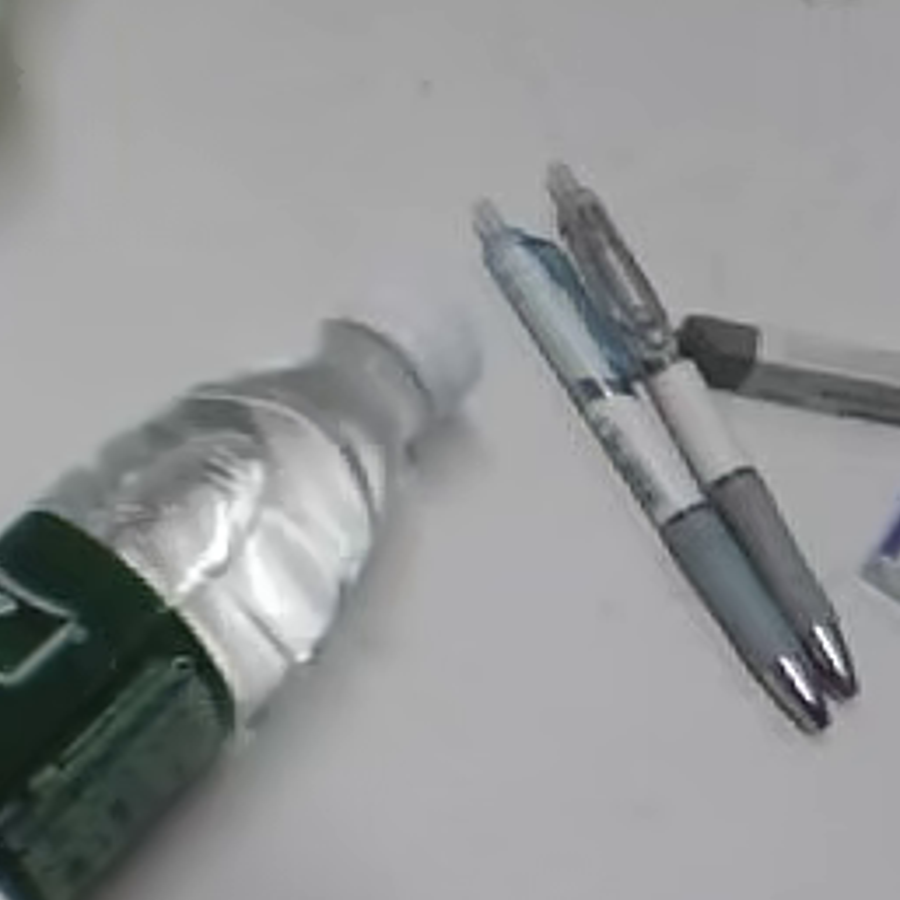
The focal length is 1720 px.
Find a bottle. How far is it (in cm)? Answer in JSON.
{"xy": [15, 737], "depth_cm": 28.5}
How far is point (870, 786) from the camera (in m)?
0.363
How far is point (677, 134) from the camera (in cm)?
43.9
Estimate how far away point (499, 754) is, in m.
0.362
